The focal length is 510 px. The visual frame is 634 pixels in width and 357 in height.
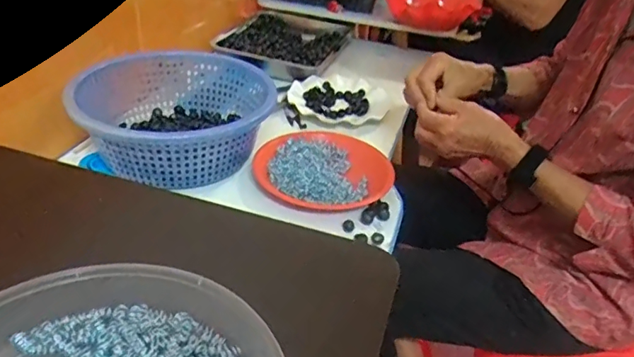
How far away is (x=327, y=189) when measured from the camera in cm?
68.7

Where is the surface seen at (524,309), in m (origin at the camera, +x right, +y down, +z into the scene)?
(0.284, 0.180, 0.702)

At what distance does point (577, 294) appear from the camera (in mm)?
673

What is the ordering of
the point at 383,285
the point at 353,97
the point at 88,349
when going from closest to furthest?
the point at 88,349, the point at 383,285, the point at 353,97

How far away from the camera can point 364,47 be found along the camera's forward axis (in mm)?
1236

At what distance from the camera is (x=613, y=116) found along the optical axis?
0.592 metres

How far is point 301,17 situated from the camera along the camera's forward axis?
131.0 cm

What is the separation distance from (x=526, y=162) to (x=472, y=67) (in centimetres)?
19.6

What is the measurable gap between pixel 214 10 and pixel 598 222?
1022 millimetres

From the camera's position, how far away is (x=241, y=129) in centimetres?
69.2

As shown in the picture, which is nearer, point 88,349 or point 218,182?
point 88,349

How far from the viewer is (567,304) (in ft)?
2.212

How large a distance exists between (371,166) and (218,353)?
463mm

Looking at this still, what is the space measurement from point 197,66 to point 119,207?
388mm

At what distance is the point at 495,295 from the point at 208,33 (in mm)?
950

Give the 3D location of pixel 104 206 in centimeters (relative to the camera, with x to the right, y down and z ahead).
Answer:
(-22.2, 2.9, 53.5)

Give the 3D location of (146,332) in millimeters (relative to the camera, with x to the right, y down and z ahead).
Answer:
(-121, 110, 365)

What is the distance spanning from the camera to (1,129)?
61.2cm

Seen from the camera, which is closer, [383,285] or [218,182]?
[383,285]

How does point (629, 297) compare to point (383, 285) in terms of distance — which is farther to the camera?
point (629, 297)

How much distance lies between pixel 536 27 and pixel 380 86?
0.663 meters

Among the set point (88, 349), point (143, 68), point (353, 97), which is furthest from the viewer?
point (353, 97)

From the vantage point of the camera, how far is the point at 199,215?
513mm
